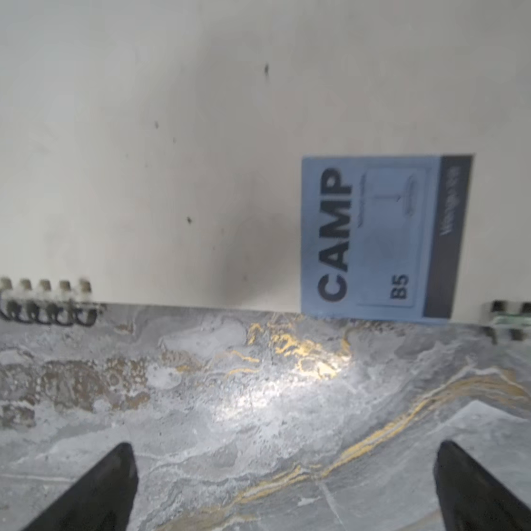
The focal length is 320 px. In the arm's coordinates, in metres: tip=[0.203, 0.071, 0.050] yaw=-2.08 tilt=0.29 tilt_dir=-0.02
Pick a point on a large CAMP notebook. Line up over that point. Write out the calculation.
Large CAMP notebook: pixel (380, 159)
Spot straight below the gripper: (306, 379)
Offset right in the image ~ 0.026 m
Offset up in the image ~ 0.085 m
Image right, in the arm's axes = (cos(yaw), sin(yaw)) = (cos(-2.08), sin(-2.08)) = (-0.487, -0.873)
Image up, in the arm's axes = (-sin(yaw), cos(yaw)) = (0.873, -0.487)
Move = offset right * image right + offset up * image up = 0.026 * (-0.487, -0.873) + 0.085 * (0.873, -0.487) = (0.062, -0.064) m
Goal = tip + move = (0.203, 0.071) + (0.062, -0.064) = (0.265, 0.007) m
Length of the move = sqrt(0.062**2 + (-0.064)**2) = 0.089 m
Already lined up (within 0.02 m)? 0.089 >= 0.02, so no
